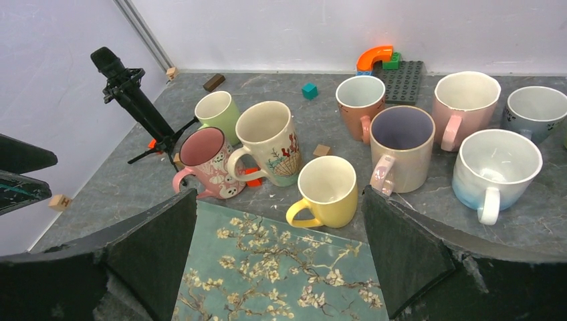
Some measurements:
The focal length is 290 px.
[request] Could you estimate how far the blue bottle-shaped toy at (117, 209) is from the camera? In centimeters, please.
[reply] No blue bottle-shaped toy in this image
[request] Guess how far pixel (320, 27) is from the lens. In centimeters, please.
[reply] Roughly 65.7 cm
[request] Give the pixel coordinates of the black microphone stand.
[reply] (130, 94)
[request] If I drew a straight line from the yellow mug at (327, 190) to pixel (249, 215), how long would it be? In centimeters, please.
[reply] Roughly 14.8 cm
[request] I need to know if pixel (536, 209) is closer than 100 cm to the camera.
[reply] Yep
